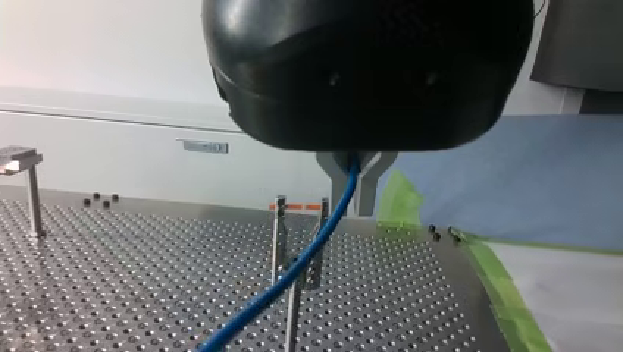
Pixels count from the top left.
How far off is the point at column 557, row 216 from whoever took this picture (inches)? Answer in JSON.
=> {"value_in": 32.0}
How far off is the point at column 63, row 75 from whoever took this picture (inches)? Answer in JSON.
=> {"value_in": 53.7}
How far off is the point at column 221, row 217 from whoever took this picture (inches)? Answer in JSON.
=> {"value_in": 26.4}
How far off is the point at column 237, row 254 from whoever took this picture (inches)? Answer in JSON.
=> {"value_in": 22.1}
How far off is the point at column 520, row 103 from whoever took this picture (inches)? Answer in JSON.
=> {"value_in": 49.8}
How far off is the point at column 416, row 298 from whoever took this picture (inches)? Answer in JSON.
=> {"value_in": 19.6}
